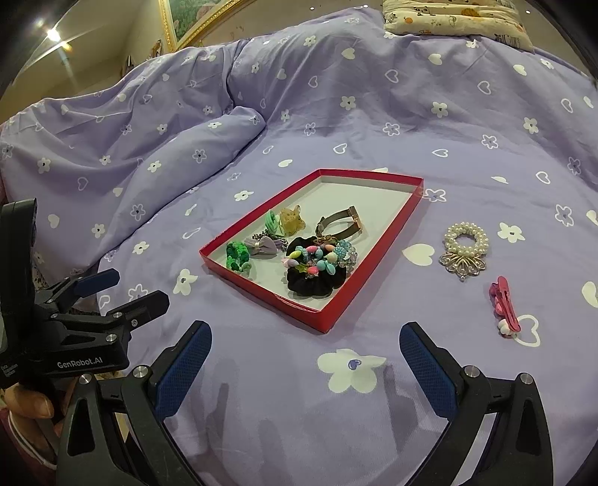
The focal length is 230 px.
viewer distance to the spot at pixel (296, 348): 0.159 meters
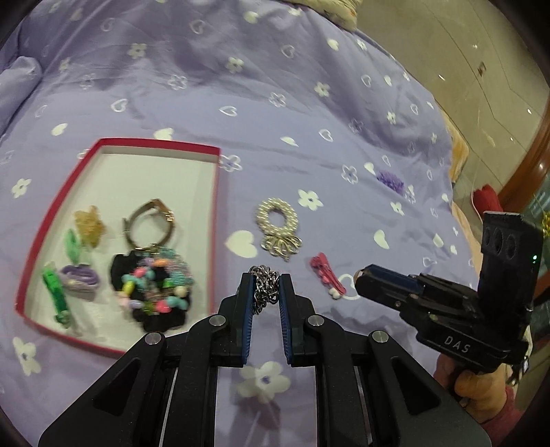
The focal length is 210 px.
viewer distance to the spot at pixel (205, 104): 0.381 meters
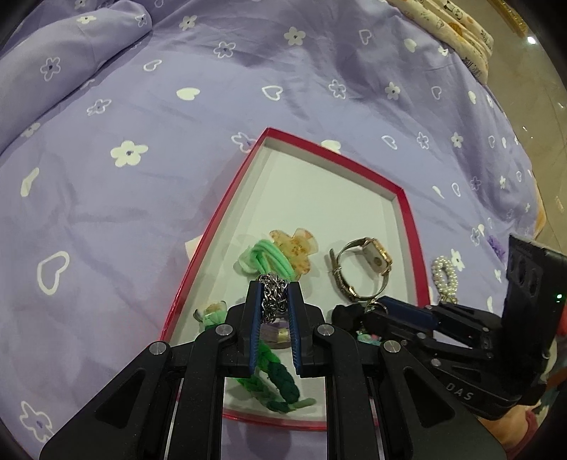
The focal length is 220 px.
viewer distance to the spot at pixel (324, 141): 0.319 meters
